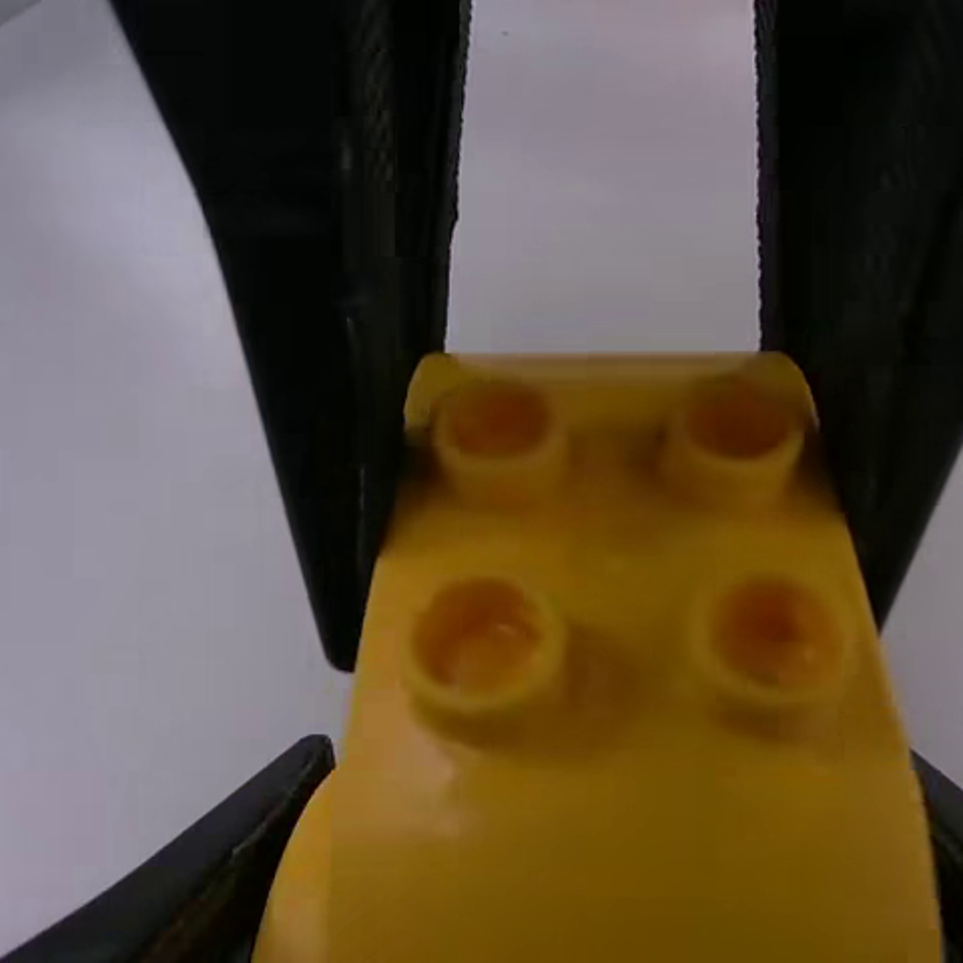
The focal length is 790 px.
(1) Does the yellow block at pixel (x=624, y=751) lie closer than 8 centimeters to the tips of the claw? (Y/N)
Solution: Y
